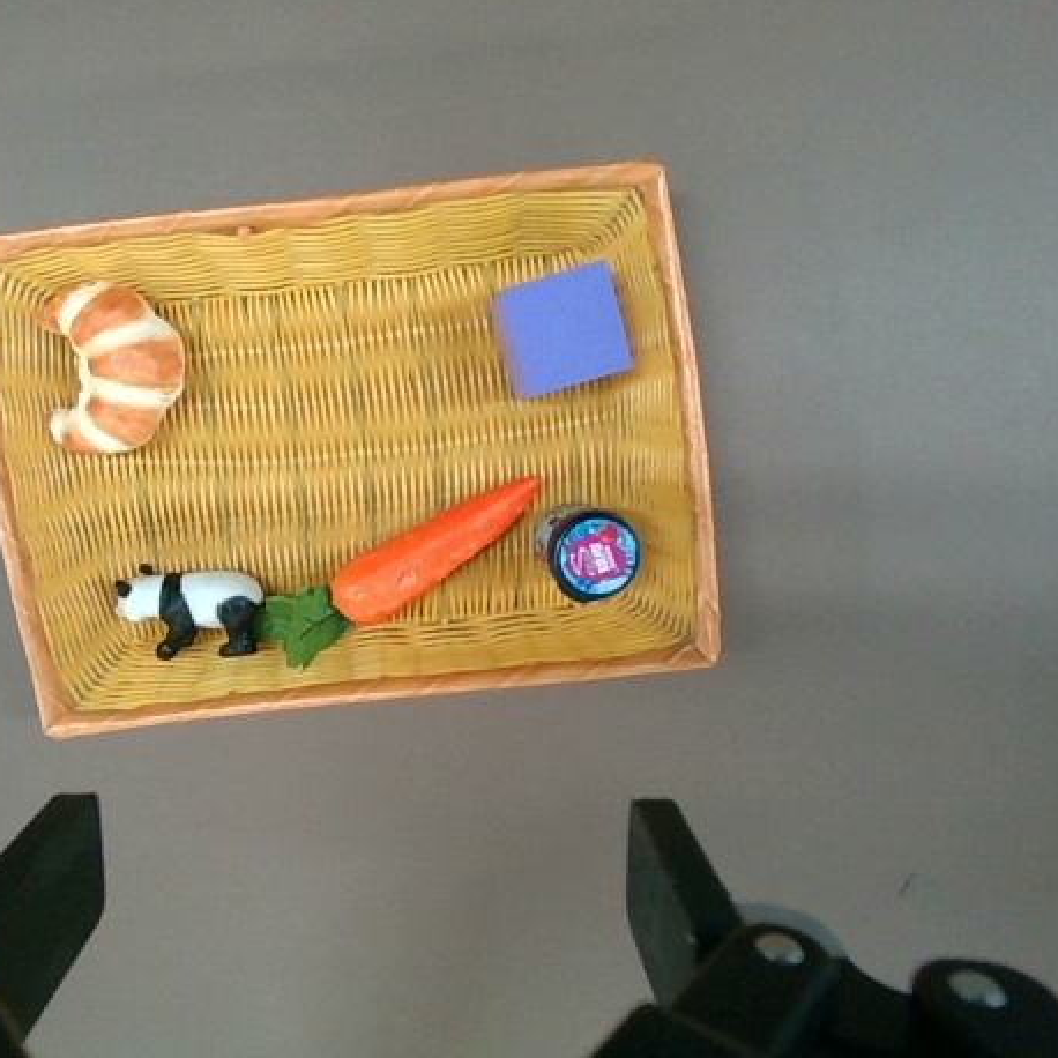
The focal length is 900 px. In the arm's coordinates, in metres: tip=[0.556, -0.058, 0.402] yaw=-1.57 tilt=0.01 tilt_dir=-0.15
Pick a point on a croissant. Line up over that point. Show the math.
Croissant: at (128, 347)
Going straight down, the gripper lands at: (403, 571)
Gap right in the image ≈ -0.152 m
Gap up in the image ≈ 0.131 m
Image right, in the arm's axes = (cos(yaw), sin(yaw)) = (cos(-1.57), sin(-1.57)) = (0.001, -1.000)
Image up, in the arm's axes = (-sin(yaw), cos(yaw)) = (1.000, 0.001)
Move = gap right × image right + gap up × image up = -0.152 × (0.001, -1.000) + 0.131 × (1.000, 0.001) = (0.131, 0.152) m
New position = tip + move = (0.556, -0.058) + (0.131, 0.152) = (0.687, 0.094) m
Length of the move = √(0.131² + 0.152²) = 0.201 m
Lined up already (within 0.02 m)? 0.201 ≥ 0.02, so no
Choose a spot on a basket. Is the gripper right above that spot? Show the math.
Basket: at (349, 405)
Going straight down, the gripper lands at: (403, 571)
Gap right in the image ≈ -0.032 m
Gap up in the image ≈ 0.098 m
Image right, in the arm's axes = (cos(yaw), sin(yaw)) = (cos(-1.57), sin(-1.57)) = (0.001, -1.000)
Image up, in the arm's axes = (-sin(yaw), cos(yaw)) = (1.000, 0.001)
Move = gap right × image right + gap up × image up = -0.032 × (0.001, -1.000) + 0.098 × (1.000, 0.001) = (0.098, 0.032) m
New position = tip + move = (0.556, -0.058) + (0.098, 0.032) = (0.654, -0.026) m
Length of the move = √(0.098² + 0.032²) = 0.103 m
Lined up (within 0.02 m)? 0.103 ≥ 0.02, so no
